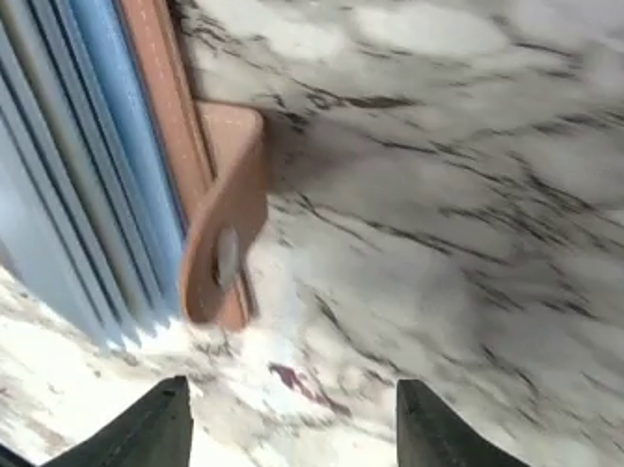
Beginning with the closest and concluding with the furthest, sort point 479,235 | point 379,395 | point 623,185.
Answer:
point 623,185 < point 479,235 < point 379,395

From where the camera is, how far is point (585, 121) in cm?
10.8

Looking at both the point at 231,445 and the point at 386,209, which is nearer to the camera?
the point at 386,209

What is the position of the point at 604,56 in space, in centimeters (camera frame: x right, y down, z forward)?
(4.0, -2.4, 10.1)

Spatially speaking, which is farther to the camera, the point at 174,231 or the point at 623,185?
the point at 174,231

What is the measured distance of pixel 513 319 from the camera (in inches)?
5.46

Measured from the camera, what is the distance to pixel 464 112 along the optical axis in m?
0.118

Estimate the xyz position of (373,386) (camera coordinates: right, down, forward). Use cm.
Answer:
(1.5, 3.7, 17.6)

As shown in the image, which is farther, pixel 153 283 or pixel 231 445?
pixel 231 445

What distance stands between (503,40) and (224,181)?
0.048 meters

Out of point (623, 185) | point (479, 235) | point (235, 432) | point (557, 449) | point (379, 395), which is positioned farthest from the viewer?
point (235, 432)

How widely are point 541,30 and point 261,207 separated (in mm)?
61

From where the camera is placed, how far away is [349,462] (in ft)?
0.674

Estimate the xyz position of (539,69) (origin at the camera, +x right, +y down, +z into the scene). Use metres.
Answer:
(0.033, -0.023, 0.107)

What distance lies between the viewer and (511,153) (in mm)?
118

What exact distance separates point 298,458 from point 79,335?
0.289ft

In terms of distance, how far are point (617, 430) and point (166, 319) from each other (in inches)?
4.10

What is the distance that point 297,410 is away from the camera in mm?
203

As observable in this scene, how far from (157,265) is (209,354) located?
0.169 ft

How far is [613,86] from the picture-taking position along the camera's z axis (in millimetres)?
103

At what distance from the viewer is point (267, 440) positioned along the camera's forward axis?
8.83 inches

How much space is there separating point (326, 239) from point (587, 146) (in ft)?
0.195

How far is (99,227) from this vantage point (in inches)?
6.10
